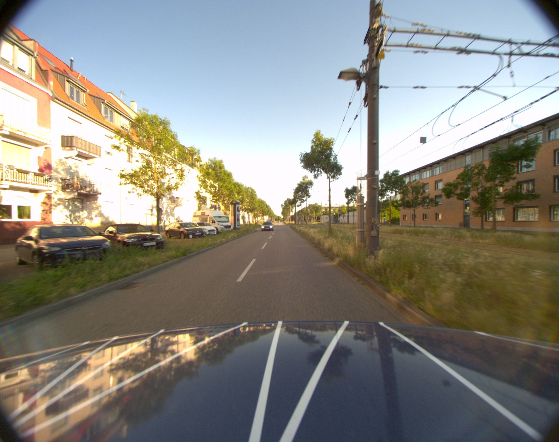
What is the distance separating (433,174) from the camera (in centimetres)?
4281

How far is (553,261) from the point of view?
7557mm

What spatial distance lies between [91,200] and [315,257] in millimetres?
20560

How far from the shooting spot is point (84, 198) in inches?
678

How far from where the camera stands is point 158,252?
30.8 feet

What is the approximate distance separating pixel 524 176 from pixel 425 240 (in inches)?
999

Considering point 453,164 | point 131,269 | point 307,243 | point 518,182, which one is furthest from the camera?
point 453,164

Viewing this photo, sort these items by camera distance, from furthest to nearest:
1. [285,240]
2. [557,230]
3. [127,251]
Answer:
[557,230] > [285,240] > [127,251]

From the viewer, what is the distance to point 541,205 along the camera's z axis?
24.8 metres

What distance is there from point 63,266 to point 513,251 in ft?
59.3

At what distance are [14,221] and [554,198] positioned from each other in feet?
169

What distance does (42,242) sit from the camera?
620cm

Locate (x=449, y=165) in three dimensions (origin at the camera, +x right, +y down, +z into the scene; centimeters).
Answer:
(3327, -1130, 3877)

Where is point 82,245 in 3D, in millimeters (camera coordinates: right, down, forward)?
(-6379, 711, 6322)

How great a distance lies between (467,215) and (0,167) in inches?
2160

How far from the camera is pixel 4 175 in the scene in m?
11.6

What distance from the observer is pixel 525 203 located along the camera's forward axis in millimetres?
26449

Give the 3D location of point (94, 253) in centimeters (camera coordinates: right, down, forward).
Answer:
(-610, 101, 644)

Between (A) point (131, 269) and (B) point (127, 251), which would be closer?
(A) point (131, 269)

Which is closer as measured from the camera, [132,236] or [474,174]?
[132,236]

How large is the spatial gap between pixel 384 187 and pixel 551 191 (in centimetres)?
1898

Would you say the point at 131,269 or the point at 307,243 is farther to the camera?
the point at 307,243

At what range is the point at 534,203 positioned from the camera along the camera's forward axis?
25434mm
